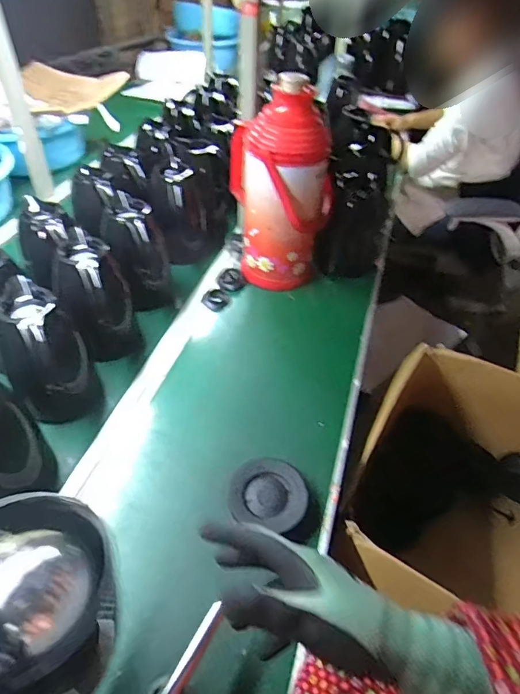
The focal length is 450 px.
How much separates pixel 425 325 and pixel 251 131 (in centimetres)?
96.5

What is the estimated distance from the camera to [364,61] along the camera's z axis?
6.179 ft

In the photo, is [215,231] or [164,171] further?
[215,231]

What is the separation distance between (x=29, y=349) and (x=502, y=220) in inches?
57.91

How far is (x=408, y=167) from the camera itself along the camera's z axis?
4.579 ft

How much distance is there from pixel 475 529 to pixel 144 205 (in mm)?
1035

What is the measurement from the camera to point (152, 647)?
0.519m

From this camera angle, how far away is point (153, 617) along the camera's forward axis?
20.97 inches

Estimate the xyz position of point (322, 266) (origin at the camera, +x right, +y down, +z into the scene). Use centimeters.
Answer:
(13.8, -17.9, 98.8)

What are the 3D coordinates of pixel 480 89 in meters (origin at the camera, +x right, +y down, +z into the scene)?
(0.663, -0.774, 1.340)

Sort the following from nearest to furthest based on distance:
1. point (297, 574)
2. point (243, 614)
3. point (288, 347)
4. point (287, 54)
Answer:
point (243, 614) → point (297, 574) → point (288, 347) → point (287, 54)

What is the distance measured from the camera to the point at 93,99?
4.327 ft

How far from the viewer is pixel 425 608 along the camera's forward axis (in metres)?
0.577

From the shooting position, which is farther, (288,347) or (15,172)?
(15,172)

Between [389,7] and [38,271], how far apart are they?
1.804 m

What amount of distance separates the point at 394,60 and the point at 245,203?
1274 mm

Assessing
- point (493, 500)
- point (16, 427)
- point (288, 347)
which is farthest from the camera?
point (493, 500)

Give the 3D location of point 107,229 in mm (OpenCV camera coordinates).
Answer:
(-276, -213, 809)

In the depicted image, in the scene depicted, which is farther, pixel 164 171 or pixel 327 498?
pixel 164 171

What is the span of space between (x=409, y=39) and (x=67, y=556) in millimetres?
1879

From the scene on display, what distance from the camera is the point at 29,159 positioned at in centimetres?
108.6

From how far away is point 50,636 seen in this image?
1.038 feet

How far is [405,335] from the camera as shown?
1.641 m
